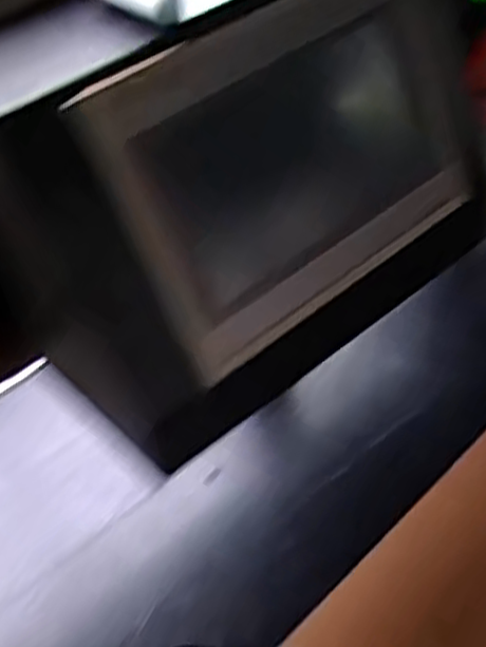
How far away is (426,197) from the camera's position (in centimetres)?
46.8

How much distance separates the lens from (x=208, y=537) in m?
0.700

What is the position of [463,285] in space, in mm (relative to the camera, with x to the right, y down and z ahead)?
(240, -41, 877)

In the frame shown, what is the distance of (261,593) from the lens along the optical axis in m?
0.683

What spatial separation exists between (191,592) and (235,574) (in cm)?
4.1

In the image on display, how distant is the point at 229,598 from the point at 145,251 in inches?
16.00

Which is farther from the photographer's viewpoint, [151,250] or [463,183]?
[463,183]

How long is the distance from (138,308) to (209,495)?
408 mm

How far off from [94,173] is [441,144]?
21.6cm

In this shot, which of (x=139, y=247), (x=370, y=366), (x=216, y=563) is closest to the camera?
(x=139, y=247)

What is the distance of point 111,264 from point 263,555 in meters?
0.415

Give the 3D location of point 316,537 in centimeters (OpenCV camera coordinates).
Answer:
(6.8, 19.8, 72.5)

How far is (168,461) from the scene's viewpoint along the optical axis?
0.417 m

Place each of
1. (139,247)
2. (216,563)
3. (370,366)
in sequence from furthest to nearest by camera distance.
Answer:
1. (370,366)
2. (216,563)
3. (139,247)

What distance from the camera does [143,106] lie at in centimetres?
37.3

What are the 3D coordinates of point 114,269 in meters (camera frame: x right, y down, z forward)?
(-0.059, -0.025, 0.367)

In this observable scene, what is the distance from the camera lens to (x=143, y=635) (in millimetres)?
649

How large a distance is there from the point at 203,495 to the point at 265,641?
14.5 centimetres

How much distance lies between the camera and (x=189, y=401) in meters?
0.395

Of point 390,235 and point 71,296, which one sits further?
point 390,235

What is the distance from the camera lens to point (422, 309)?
816 mm

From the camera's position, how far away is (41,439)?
0.771 meters

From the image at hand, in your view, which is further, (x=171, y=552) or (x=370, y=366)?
(x=370, y=366)
